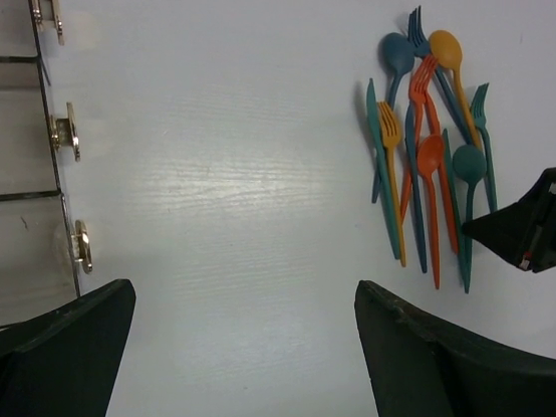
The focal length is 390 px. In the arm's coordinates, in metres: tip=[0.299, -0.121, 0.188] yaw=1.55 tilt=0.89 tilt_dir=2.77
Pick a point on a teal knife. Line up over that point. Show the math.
Teal knife: pixel (371, 103)
Going straight down, the gripper lands at: (158, 249)
Gap right in the image ≈ 0.203 m
Gap up in the image ≈ 0.137 m
Image right, in the arm's axes = (cos(yaw), sin(yaw)) = (cos(1.55), sin(1.55)) = (0.021, 1.000)
Image up, in the arm's axes = (-sin(yaw), cos(yaw)) = (-1.000, 0.021)
Move = gap right × image right + gap up × image up = 0.203 × (0.021, 1.000) + 0.137 × (-1.000, 0.021) = (-0.133, 0.206) m
New position = tip + move = (0.299, -0.121) + (-0.133, 0.206) = (0.166, 0.085) m
Length of the move = √((-0.133)² + 0.206²) = 0.245 m
Lined up already (within 0.02 m)? 0.245 ≥ 0.02, so no
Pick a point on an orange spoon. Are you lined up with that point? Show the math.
Orange spoon: pixel (432, 148)
Going straight down, the gripper lands at: (158, 249)
Gap right in the image ≈ 0.285 m
Gap up in the image ≈ 0.100 m
Image right, in the arm's axes = (cos(yaw), sin(yaw)) = (cos(1.55), sin(1.55)) = (0.021, 1.000)
Image up, in the arm's axes = (-sin(yaw), cos(yaw)) = (-1.000, 0.021)
Move = gap right × image right + gap up × image up = 0.285 × (0.021, 1.000) + 0.100 × (-1.000, 0.021) = (-0.094, 0.287) m
New position = tip + move = (0.299, -0.121) + (-0.094, 0.287) = (0.205, 0.166) m
Length of the move = √((-0.094)² + 0.287²) = 0.302 m
Lined up (within 0.02 m)? 0.302 ≥ 0.02, so no
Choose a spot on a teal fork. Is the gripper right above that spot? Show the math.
Teal fork: pixel (481, 93)
Going straight down, the gripper lands at: (158, 249)
Gap right in the image ≈ 0.360 m
Gap up in the image ≈ 0.167 m
Image right, in the arm's axes = (cos(yaw), sin(yaw)) = (cos(1.55), sin(1.55)) = (0.021, 1.000)
Image up, in the arm's axes = (-sin(yaw), cos(yaw)) = (-1.000, 0.021)
Move = gap right × image right + gap up × image up = 0.360 × (0.021, 1.000) + 0.167 × (-1.000, 0.021) = (-0.159, 0.364) m
New position = tip + move = (0.299, -0.121) + (-0.159, 0.364) = (0.140, 0.243) m
Length of the move = √((-0.159)² + 0.364²) = 0.397 m
Lined up (within 0.02 m)? 0.397 ≥ 0.02, so no
